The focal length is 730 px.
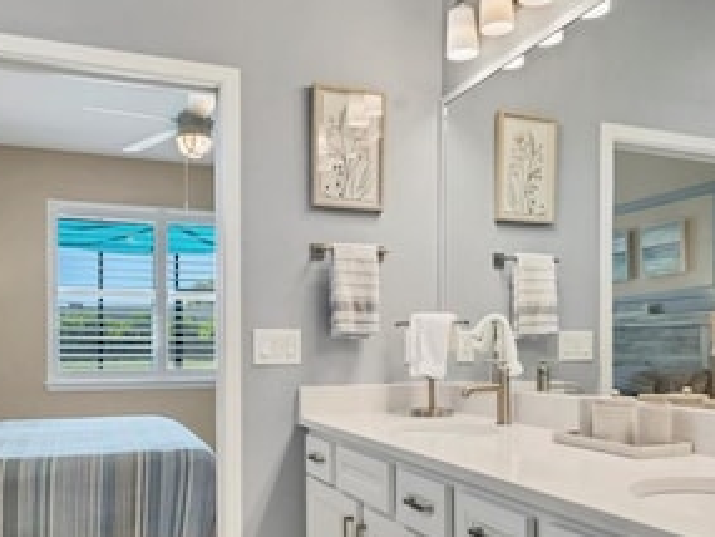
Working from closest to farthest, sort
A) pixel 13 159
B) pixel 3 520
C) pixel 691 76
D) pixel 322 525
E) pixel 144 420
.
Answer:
pixel 691 76, pixel 322 525, pixel 3 520, pixel 144 420, pixel 13 159

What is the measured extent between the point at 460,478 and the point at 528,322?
0.97 metres

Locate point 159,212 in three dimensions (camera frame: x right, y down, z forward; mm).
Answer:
(-1585, -421, 5953)

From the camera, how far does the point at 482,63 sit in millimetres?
2669

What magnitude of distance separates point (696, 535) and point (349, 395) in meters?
1.74

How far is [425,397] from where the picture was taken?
2638 millimetres

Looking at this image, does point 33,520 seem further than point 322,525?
Yes

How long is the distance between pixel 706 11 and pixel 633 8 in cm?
26

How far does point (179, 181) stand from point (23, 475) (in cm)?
321

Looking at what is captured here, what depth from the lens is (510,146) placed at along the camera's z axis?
247 cm

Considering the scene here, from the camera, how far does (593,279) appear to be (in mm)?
2059

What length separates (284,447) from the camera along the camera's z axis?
2.48 m

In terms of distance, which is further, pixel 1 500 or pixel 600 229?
pixel 1 500

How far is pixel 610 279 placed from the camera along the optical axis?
6.49 ft

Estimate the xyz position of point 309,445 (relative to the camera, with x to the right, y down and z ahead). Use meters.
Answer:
(-0.16, 0.60, 2.40)

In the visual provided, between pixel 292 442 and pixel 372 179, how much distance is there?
0.98m

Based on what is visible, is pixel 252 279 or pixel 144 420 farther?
pixel 144 420

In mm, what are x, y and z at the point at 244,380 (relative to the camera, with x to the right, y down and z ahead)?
(-382, 388, 2447)

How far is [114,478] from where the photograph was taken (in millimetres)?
3381

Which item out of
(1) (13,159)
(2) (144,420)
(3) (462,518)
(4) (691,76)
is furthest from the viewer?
(1) (13,159)

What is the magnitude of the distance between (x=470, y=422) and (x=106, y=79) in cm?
165

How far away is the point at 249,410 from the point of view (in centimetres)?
244

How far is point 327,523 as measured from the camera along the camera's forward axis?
219 cm
